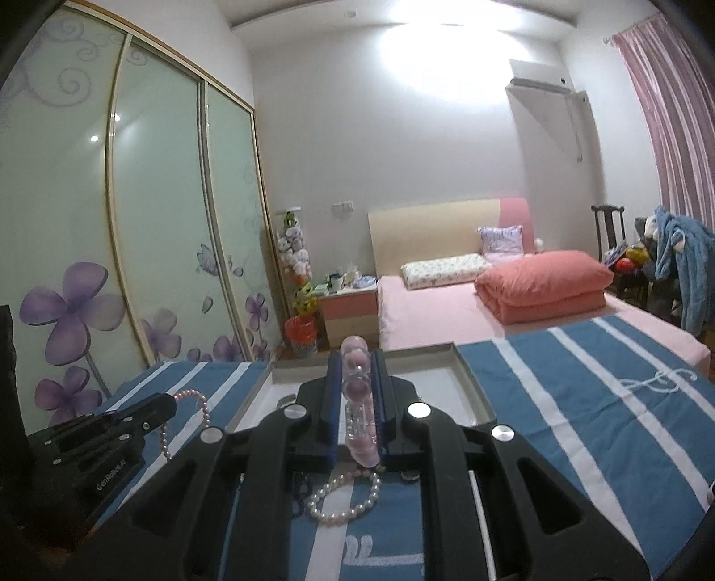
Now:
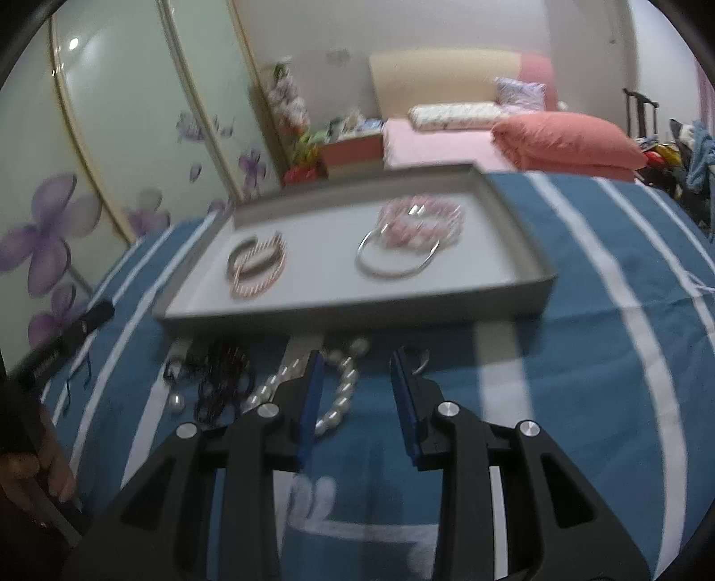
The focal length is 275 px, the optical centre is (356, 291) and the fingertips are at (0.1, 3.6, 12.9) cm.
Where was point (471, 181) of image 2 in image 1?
[450, 356]
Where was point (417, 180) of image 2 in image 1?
[408, 359]
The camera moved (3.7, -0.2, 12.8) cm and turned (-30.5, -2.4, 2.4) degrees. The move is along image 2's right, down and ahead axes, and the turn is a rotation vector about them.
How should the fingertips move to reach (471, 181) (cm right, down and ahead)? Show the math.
Same point in image 1: (450, 356)
Lens distortion: too large to triangulate
Depth ≈ 26.5 cm
Right of the camera ≈ 12.6 cm
Down from the camera ≈ -12.0 cm
Offset = (right, down, depth) - fingertips = (12.6, -12.0, 26.5) - (0.1, 3.6, 12.9) = (12.5, -15.6, 13.6) cm
Between the fingers? no
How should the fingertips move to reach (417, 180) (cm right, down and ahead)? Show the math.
Same point in image 1: (408, 359)
Lens distortion: too large to triangulate
Depth ≈ 27.9 cm
Right of the camera ≈ 6.7 cm
Down from the camera ≈ -12.1 cm
Offset = (right, down, depth) - fingertips = (6.7, -12.1, 27.9) - (0.1, 3.6, 12.9) = (6.6, -15.7, 15.0) cm
Between the fingers? no
